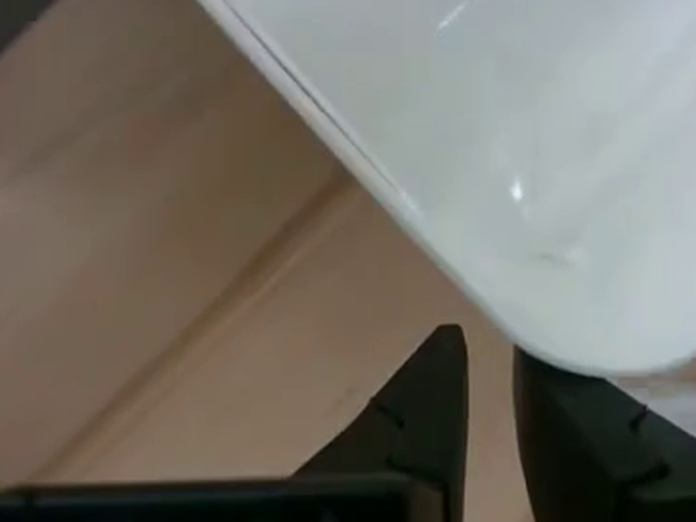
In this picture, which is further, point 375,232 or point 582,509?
point 375,232

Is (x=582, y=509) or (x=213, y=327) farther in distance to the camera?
(x=213, y=327)

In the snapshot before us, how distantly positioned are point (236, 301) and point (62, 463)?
0.072 m

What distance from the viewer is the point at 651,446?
62mm

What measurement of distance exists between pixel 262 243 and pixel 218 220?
1.4cm

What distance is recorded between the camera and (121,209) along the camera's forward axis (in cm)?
18.4

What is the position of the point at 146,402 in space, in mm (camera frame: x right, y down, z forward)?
(-58, 41, 191)

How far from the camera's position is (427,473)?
0.196 feet

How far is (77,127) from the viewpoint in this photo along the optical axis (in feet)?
0.599

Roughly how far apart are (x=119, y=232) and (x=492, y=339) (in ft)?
0.358

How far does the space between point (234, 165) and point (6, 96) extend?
0.063 meters

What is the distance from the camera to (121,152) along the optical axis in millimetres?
183

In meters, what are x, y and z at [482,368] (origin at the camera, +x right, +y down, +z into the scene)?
(0.038, 0.030, 0.172)

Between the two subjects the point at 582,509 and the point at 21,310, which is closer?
the point at 582,509

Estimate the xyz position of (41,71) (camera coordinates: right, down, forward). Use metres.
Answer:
(-0.083, -0.052, 0.181)

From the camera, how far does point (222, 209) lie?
0.598 ft

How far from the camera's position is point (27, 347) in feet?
0.629

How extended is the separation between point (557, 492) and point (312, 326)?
114 millimetres

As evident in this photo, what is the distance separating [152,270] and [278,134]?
5.2 cm

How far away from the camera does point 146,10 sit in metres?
0.180

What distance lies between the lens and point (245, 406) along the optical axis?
0.188 metres
